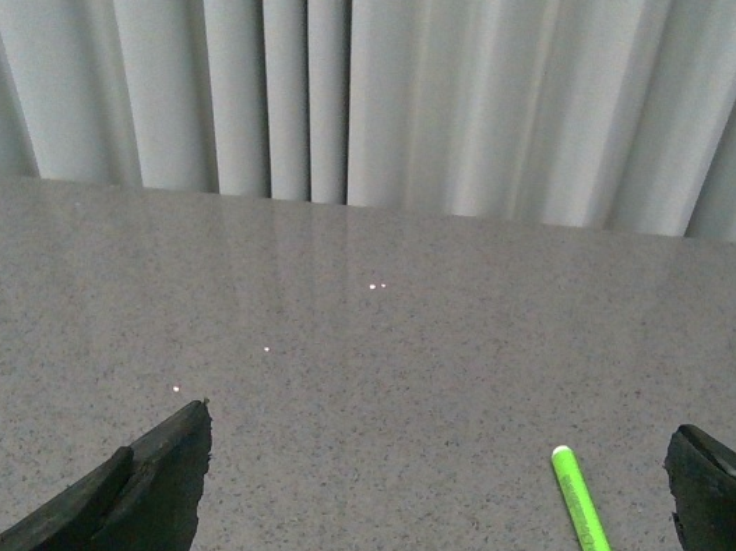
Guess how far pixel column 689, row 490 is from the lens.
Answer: Around 3.5 in.
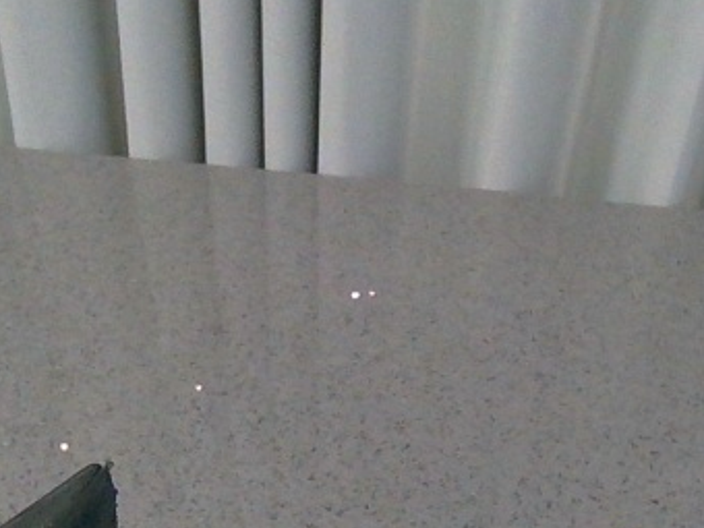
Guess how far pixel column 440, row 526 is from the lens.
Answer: Around 14.8 in.
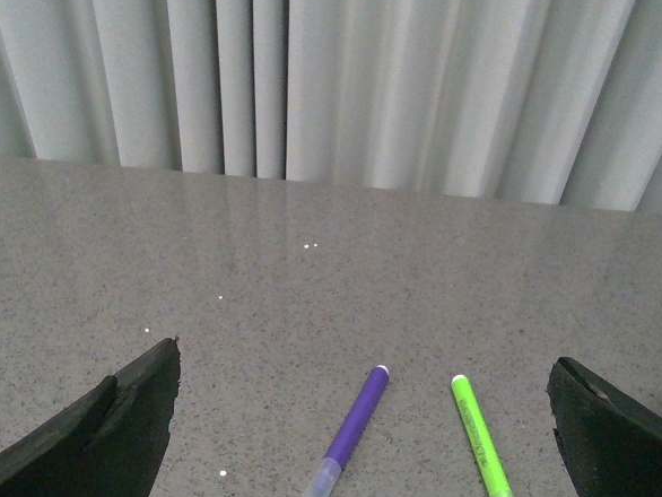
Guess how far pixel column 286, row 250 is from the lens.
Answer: Around 21.2 in.
